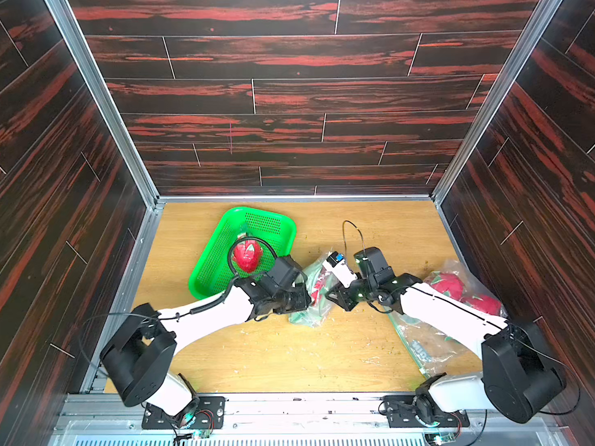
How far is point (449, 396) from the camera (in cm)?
60.1
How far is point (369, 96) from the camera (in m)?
0.913
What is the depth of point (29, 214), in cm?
66.2
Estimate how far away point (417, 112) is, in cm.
96.1
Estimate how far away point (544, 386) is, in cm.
43.6
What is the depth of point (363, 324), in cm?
90.5
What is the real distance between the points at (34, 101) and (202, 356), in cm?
75.2
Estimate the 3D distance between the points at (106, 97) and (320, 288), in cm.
86.4
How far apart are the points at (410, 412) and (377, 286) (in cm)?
35.1
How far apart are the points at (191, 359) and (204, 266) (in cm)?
27.0
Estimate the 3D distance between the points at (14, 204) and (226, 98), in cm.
59.8
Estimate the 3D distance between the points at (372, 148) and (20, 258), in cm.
104.6
